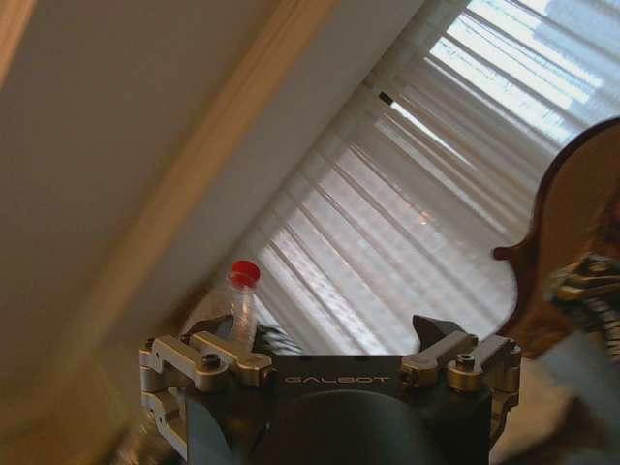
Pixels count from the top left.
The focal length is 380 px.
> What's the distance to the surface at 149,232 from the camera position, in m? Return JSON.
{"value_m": 2.21}
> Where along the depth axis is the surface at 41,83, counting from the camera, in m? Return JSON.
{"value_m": 1.33}
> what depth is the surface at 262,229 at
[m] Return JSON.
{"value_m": 2.90}
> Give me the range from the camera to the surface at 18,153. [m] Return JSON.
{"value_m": 1.46}
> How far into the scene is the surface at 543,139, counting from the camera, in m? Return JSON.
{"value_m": 2.07}
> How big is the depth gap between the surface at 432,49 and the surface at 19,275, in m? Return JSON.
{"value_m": 0.44}
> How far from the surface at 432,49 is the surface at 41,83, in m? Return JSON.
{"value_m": 2.10}
